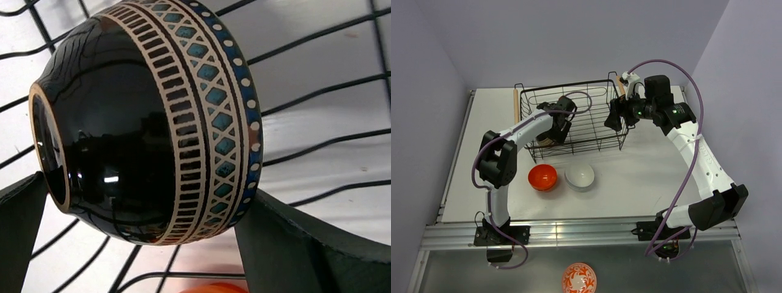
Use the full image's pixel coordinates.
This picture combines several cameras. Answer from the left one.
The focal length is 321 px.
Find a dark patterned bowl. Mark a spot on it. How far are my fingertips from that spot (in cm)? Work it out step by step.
Where the fingertips would meet: at (138, 183), depth ≈ 14.9 cm
Dark patterned bowl: at (152, 111), depth ≈ 9.2 cm
Ahead = object depth - fingertip depth = 9.2 - 14.9 = -5.7 cm
Right of the fingertips ≈ 0.6 cm
Down from the fingertips ≈ -2.8 cm
Distance = √(ahead² + right² + down²) = √((-5.7)² + 0.6² + (-2.8)²) = 6.4 cm
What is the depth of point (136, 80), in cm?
9.3
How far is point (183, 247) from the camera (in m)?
0.27
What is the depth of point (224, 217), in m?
0.11
